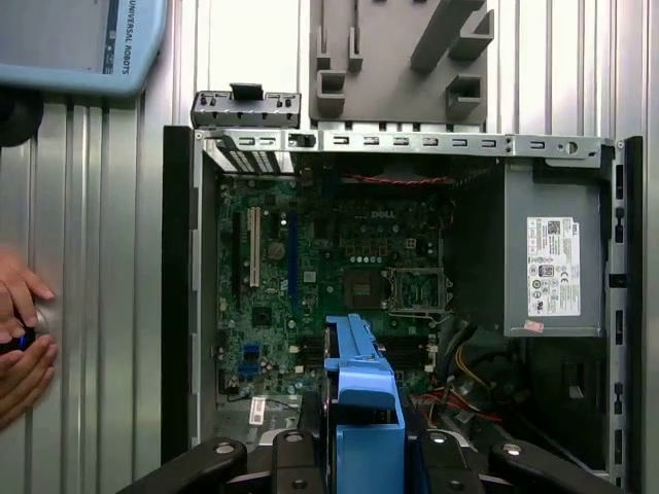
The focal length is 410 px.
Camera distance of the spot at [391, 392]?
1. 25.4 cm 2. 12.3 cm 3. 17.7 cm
2
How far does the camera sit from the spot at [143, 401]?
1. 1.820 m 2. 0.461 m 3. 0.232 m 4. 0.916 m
2
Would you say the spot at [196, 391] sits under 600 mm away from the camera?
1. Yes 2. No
1
